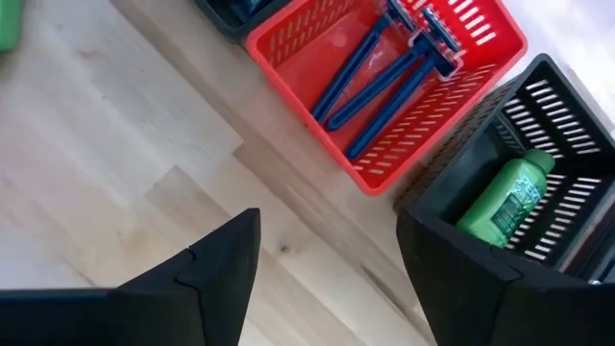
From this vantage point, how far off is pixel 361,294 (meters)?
0.237 meters

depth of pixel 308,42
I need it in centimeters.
22.5 centimeters

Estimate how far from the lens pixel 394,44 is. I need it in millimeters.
241 millimeters

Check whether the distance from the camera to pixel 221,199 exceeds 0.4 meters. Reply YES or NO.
NO

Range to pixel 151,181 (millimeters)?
204 millimeters

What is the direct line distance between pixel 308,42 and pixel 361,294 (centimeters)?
19.0 centimeters

